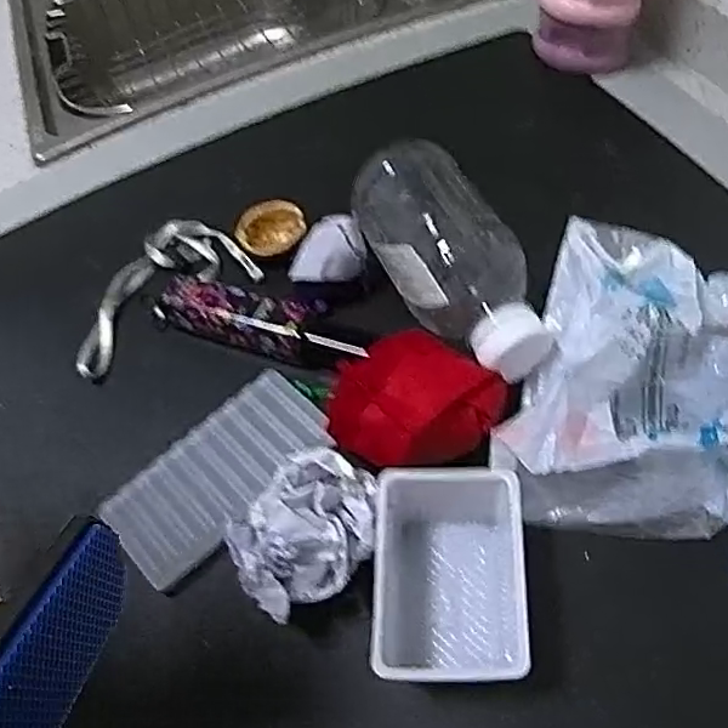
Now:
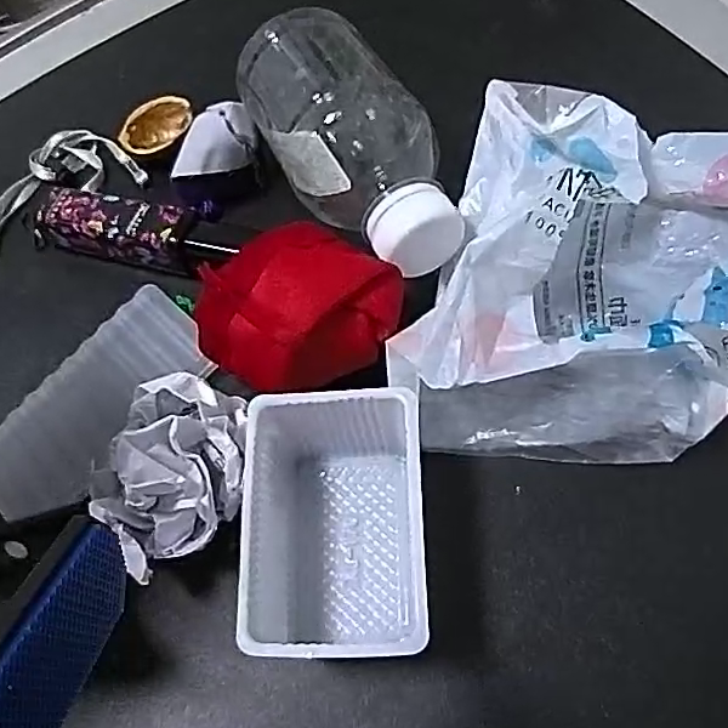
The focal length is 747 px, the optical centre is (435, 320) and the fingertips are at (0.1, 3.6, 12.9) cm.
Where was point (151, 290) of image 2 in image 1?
[271, 375]
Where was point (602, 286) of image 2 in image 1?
[661, 396]
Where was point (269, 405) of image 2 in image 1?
[396, 479]
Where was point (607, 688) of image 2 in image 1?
[663, 717]
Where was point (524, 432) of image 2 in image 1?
[595, 510]
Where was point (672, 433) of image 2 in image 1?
[711, 515]
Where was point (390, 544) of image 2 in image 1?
[494, 593]
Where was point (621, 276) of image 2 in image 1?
[677, 388]
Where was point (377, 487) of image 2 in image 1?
[475, 549]
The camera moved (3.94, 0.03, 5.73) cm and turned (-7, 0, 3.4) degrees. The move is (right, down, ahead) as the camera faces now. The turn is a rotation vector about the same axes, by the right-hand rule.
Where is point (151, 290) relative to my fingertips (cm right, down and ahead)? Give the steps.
Match in image 1: (271, 375)
Lens distortion: too large to triangulate
Estimated depth ~ 28.4 cm
Right of the camera ~ -11.4 cm
Down from the camera ~ -1.2 cm
From the fingertips = (right, down, depth) - fingertips = (-11.4, -1.2, 28.4) - (0.1, 3.6, 12.9) = (-11.5, -4.8, 15.5) cm
Between the fingers? no
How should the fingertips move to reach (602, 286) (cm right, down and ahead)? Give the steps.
Match in image 1: (661, 396)
Lens distortion: too large to triangulate
Estimated depth ~ 23.7 cm
Right of the camera = (x - centre x) * depth / focal length = (602 - 435) * 23.7 / 747 = 5.3 cm
Down from the camera = (y - centre y) * depth / focal length = (286 - 320) * 23.7 / 747 = -1.1 cm
From the fingertips = (right, down, depth) - fingertips = (5.3, -1.1, 23.7) - (0.1, 3.6, 12.9) = (5.2, -4.7, 10.8) cm
Between the fingers? no
